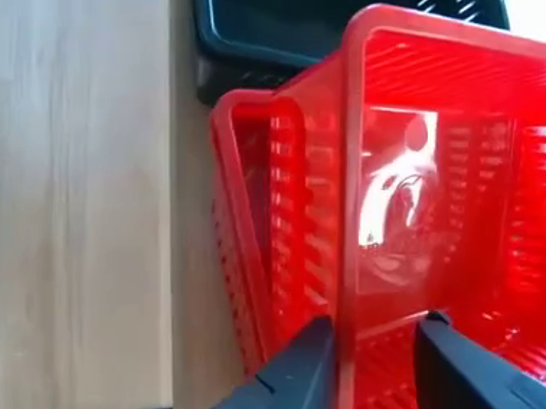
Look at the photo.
Prompt: Is the target, the black basket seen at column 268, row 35, left or right of where the fingers are?
Response: left

Prompt: find the forward offset of the black basket from the fingertips along the tool axis
Use millimeters.
Response: 161

